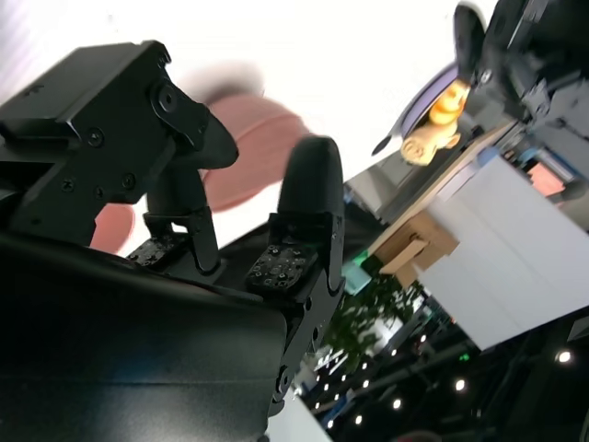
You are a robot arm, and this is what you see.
depth to pixel (402,70): 0.5 metres
depth to pixel (378,348): 4.2 metres
depth to pixel (360,40): 0.4 metres
depth to pixel (360,219): 1.2 metres
